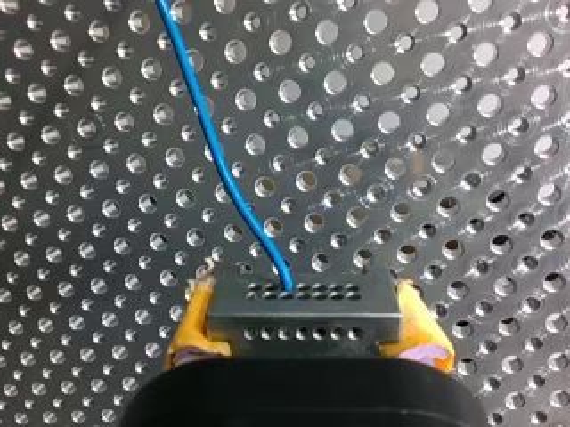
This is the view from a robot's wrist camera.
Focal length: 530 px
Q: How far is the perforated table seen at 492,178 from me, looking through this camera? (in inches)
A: It's about 8.9 inches away.
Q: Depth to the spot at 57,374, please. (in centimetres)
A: About 30.8 centimetres.
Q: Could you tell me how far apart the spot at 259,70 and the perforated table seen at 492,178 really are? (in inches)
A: It's about 4.3 inches.
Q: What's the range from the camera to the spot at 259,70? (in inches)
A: 9.2 inches from the camera.
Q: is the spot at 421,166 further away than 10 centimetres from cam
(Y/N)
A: Y
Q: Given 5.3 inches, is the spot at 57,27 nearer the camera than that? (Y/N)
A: N
